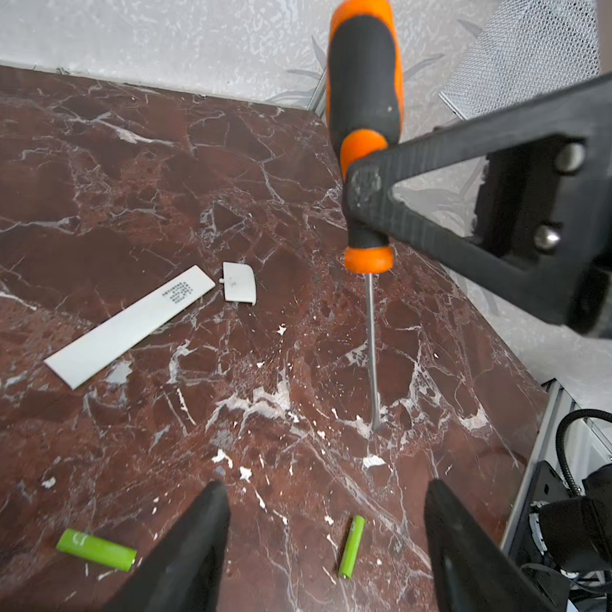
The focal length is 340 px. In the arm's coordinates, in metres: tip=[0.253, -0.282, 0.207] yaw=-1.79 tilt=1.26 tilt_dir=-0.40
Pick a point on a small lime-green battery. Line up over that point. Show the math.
Small lime-green battery: pixel (351, 551)
Where the gripper would land: (173, 586)
Offset right in the image ≈ 0.129 m
Offset up in the image ≈ 0.026 m
Image right, in the arm's axes = (cos(yaw), sin(yaw)) = (cos(-1.79), sin(-1.79)) = (-0.217, -0.976)
Image up, in the arm's axes = (-sin(yaw), cos(yaw)) = (0.976, -0.217)
Move = offset right × image right + offset up × image up = 0.129 × (-0.217, -0.976) + 0.026 × (0.976, -0.217) = (-0.003, -0.132) m
New position = tip + move = (0.253, -0.282) + (-0.003, -0.132) = (0.250, -0.414) m
Length of the move = √((-0.003)² + (-0.132)²) = 0.132 m
Already lined up (within 0.02 m)? 0.132 ≥ 0.02, so no
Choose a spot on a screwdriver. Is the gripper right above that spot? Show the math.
Screwdriver: pixel (364, 71)
Where the gripper would land: (173, 586)
Offset right in the image ≈ -0.026 m, ignoring height (the point only appears right of the landing spot because of the viewpoint)
Offset up in the image ≈ 0.092 m
Image right, in the arm's axes = (cos(yaw), sin(yaw)) = (cos(-1.79), sin(-1.79)) = (-0.217, -0.976)
Image up, in the arm's axes = (-sin(yaw), cos(yaw)) = (0.976, -0.217)
Move = offset right × image right + offset up × image up = -0.026 × (-0.217, -0.976) + 0.092 × (0.976, -0.217) = (0.095, 0.005) m
New position = tip + move = (0.253, -0.282) + (0.095, 0.005) = (0.348, -0.277) m
Length of the move = √(0.095² + 0.005²) = 0.095 m
Lined up (within 0.02 m)? 0.095 ≥ 0.02, so no
